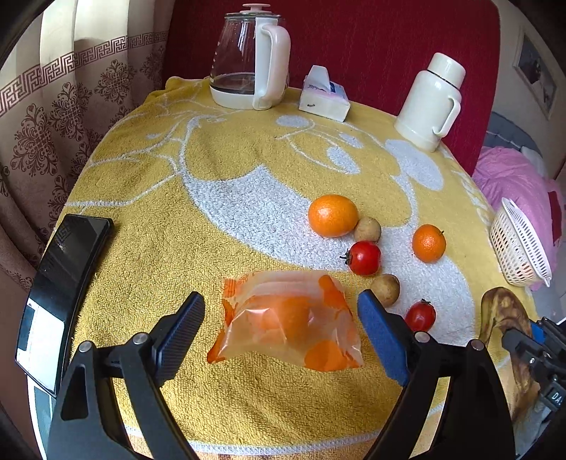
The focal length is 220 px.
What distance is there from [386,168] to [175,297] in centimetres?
31.3

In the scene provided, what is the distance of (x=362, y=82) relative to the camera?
2.406 ft

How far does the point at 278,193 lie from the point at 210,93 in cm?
30.5

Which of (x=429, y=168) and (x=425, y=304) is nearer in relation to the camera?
(x=425, y=304)

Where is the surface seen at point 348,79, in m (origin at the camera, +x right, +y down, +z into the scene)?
(0.289, -0.660, 0.732)

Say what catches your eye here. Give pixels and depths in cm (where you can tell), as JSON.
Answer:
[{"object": "orange-printed bag", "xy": [288, 324], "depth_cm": 9.0}, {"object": "phone", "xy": [64, 290]}]

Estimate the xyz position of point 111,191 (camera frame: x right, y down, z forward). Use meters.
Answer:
(-0.183, -0.045, 0.180)

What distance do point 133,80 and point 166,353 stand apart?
2.766 feet

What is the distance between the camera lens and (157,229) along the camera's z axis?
0.542ft

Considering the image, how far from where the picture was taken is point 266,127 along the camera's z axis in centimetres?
29.1

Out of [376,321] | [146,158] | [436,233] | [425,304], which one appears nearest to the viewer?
[376,321]

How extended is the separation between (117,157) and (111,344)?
224mm

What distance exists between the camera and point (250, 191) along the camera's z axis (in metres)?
0.21

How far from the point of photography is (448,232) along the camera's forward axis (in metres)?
0.23

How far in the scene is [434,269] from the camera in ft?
0.63

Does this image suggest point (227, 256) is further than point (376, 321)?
Yes

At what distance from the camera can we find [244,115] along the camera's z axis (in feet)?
1.03

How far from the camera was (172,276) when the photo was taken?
0.15 m
